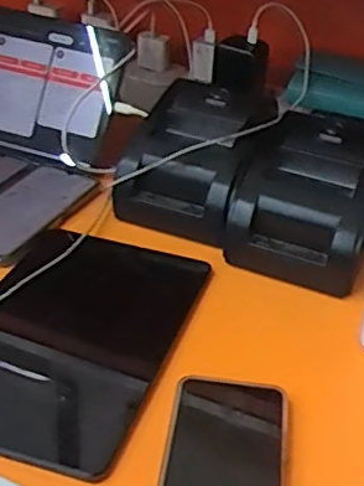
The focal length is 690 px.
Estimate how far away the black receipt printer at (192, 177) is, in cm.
72.2
